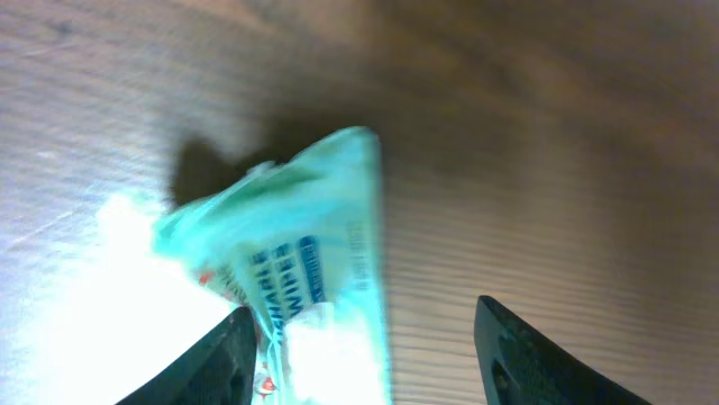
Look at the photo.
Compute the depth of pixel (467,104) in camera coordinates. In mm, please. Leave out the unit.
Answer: 129
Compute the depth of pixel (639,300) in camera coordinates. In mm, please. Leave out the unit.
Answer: 162
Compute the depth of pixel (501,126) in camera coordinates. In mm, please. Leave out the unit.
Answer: 133
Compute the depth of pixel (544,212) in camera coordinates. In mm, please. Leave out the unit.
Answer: 143
